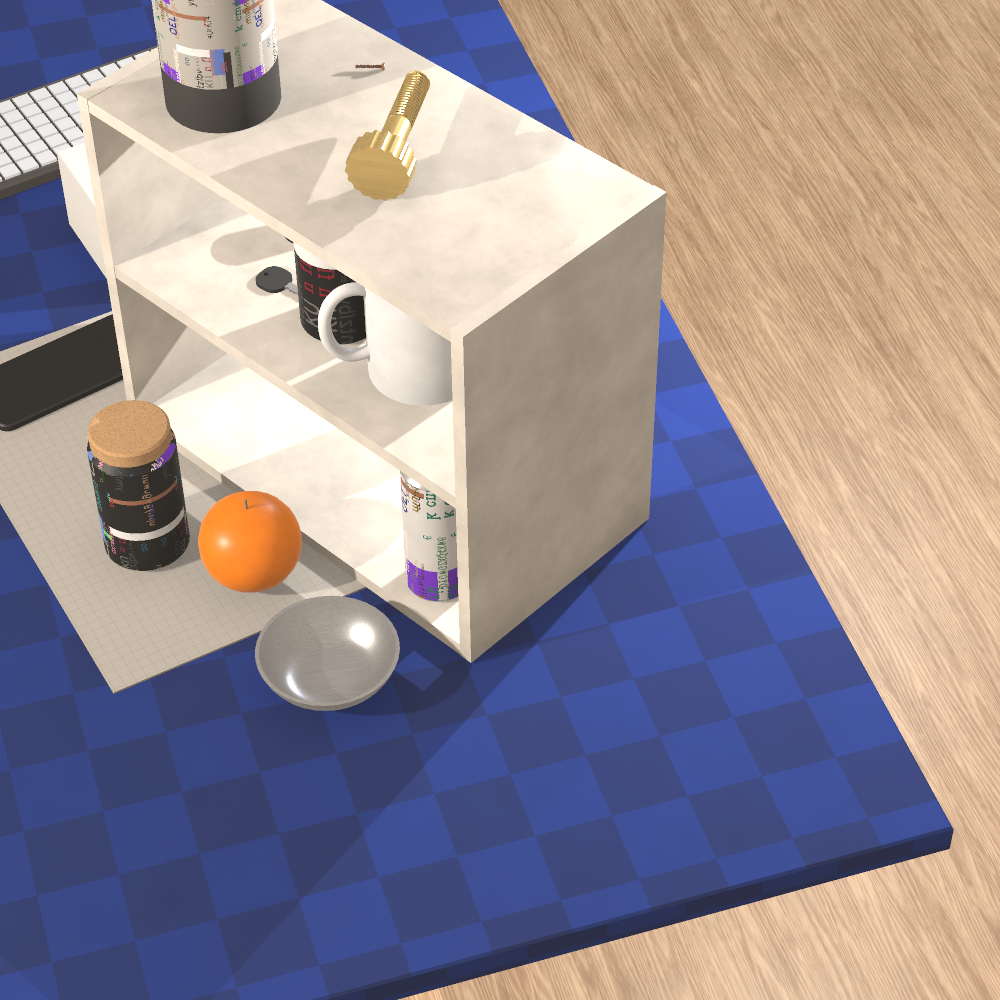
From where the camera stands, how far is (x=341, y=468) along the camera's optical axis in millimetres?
2021

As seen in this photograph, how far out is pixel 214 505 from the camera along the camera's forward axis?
6.299 feet

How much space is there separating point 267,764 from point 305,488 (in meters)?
0.279

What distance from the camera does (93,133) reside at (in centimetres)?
185.5

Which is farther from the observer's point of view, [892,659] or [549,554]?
[892,659]

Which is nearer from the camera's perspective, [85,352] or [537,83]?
[85,352]

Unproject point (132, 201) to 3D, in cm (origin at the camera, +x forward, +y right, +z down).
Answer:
(192.8, -29.4, -23.8)

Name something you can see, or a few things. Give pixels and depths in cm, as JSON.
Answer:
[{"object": "jar", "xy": [138, 485], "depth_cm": 188.0}, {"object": "bolt", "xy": [388, 148], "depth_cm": 171.4}]

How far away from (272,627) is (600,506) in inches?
10.89

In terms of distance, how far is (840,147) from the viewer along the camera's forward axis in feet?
11.264

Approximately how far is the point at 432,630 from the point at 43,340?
497 mm

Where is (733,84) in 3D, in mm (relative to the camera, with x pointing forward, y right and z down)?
(3539, 342, -609)

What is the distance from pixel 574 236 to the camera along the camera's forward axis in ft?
5.628

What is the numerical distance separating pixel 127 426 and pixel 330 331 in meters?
0.192

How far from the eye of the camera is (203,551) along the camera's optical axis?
1.907 meters

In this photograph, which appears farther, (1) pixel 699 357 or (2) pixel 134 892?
(1) pixel 699 357

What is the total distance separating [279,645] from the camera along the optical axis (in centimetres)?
188.3

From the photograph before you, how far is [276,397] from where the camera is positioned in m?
2.082
